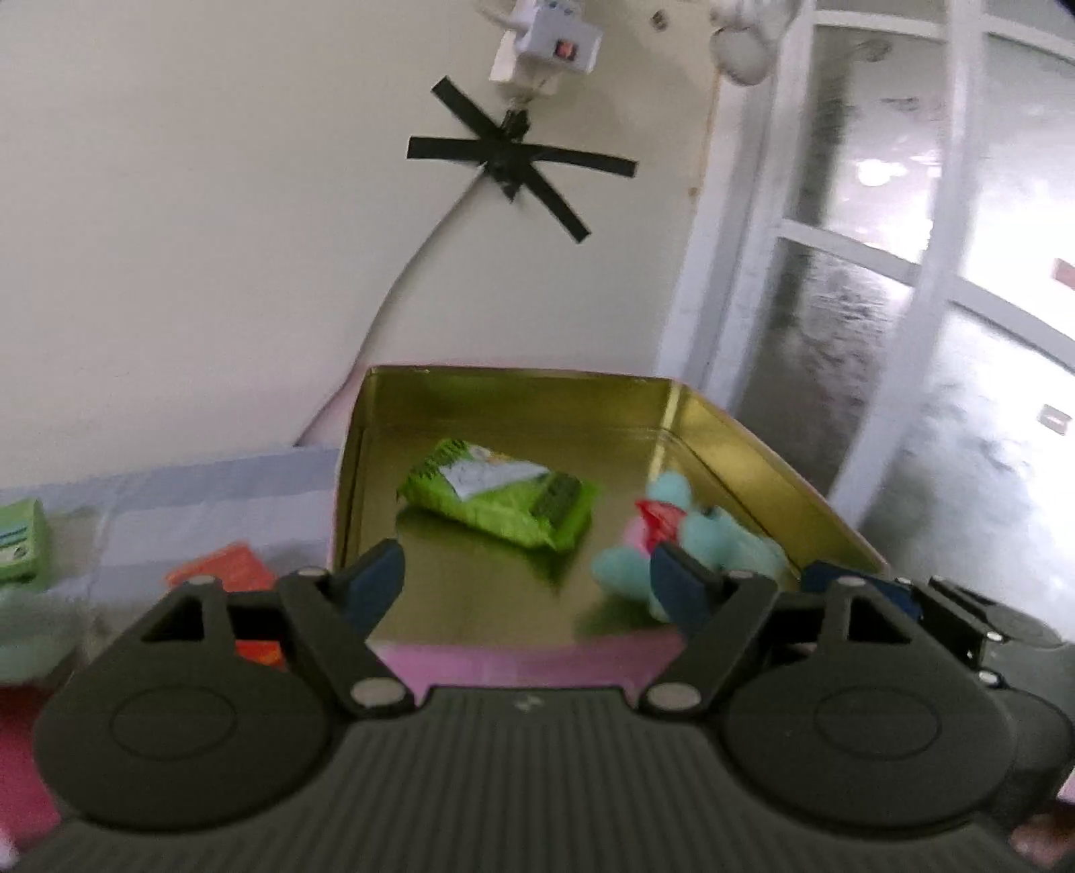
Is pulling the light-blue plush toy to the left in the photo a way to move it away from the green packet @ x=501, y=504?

no

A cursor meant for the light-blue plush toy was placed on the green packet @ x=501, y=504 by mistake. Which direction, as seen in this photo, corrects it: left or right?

right

